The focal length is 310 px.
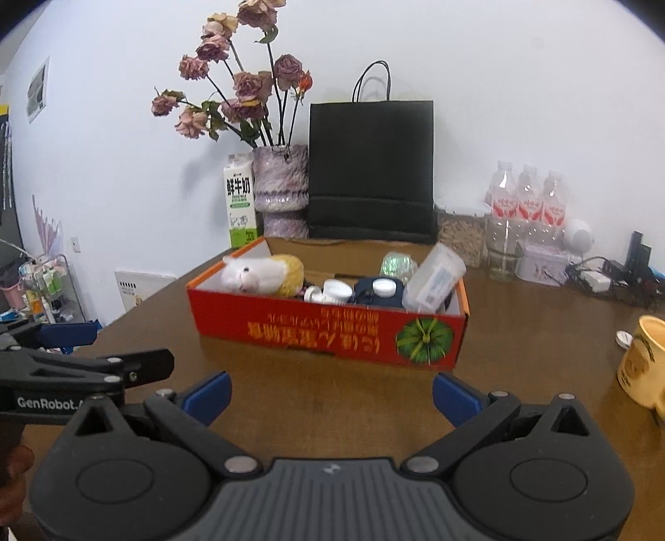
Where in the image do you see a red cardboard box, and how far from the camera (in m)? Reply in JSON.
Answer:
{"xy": [328, 333], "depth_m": 0.327}

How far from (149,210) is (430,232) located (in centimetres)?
92.8

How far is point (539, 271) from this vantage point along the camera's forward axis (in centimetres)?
50.9

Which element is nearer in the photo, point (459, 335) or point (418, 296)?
point (459, 335)

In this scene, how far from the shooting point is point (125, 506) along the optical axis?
0.115 feet

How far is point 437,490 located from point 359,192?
0.597m

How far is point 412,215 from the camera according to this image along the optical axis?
0.570 metres

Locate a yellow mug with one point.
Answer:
[642,362]

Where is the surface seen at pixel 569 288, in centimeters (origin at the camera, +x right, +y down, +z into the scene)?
(47.4, -2.5, 49.0)

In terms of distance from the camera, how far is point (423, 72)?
520 mm

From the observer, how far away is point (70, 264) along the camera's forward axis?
1.269m

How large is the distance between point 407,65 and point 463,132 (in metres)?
0.197

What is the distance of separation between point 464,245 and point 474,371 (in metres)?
0.337

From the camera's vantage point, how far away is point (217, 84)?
657 millimetres

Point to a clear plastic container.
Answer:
(434, 279)

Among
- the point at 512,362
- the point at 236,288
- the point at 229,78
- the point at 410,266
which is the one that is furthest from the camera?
the point at 229,78

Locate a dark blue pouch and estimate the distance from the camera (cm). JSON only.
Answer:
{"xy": [378, 291], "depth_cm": 38.8}

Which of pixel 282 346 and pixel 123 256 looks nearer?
pixel 282 346

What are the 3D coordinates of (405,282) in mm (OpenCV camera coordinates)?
(106, -27, 450)

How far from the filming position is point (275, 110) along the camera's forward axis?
0.622 m

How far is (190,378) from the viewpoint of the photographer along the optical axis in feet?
1.025
